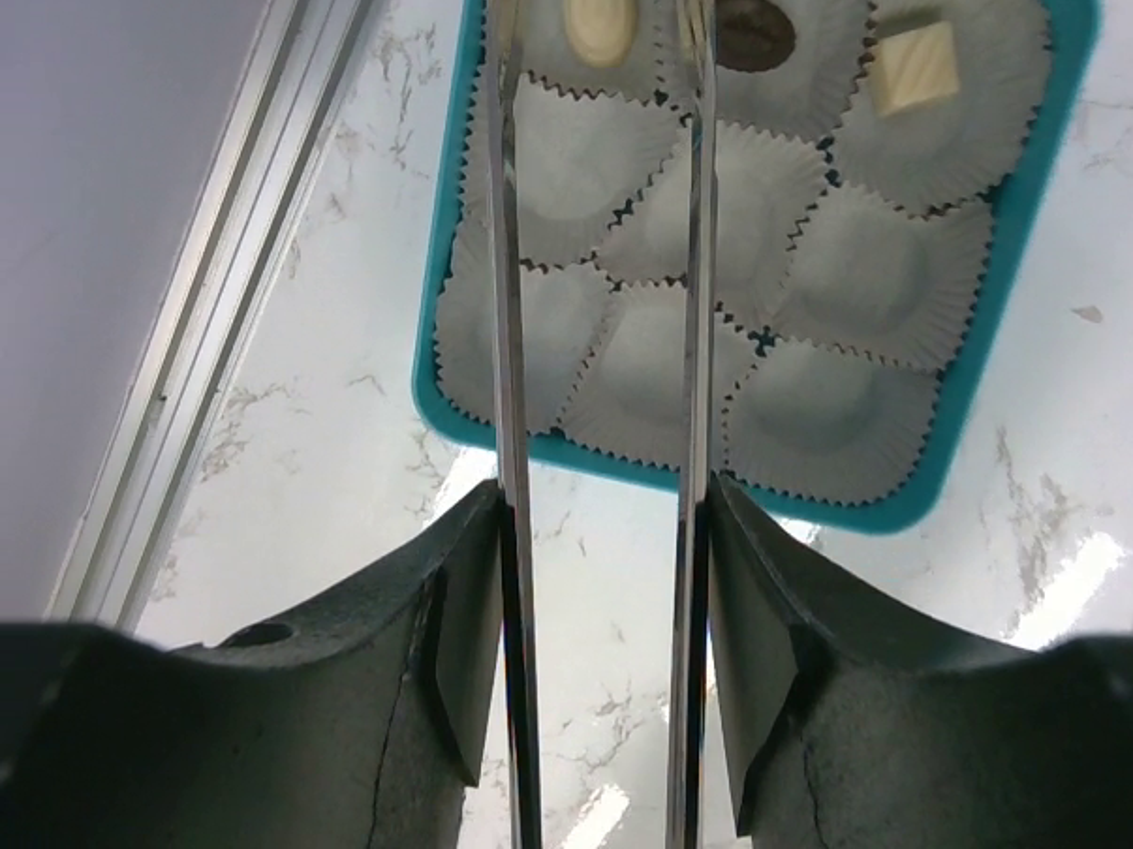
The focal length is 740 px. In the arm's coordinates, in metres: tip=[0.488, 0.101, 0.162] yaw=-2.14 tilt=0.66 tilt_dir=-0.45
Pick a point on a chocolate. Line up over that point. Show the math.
Chocolate: pixel (754, 30)
Spot straight below the gripper: (640, 374)
Gap right in the image ≈ 0.038 m
Gap up in the image ≈ 0.117 m
Image right, in the arm's axes = (cos(yaw), sin(yaw)) = (cos(-2.14), sin(-2.14)) = (-0.539, -0.842)
Image up, in the arm's axes = (-sin(yaw), cos(yaw)) = (0.842, -0.539)
Move = gap right * image right + gap up * image up = 0.038 * (-0.539, -0.842) + 0.117 * (0.842, -0.539) = (0.078, -0.095) m
Goal = tip + move = (0.488, 0.101) + (0.078, -0.095) = (0.566, 0.006) m
Length of the move = sqrt(0.078^2 + (-0.095)^2) = 0.123 m
Lined up to begin with (within 0.02 m)? 0.123 >= 0.02, so no
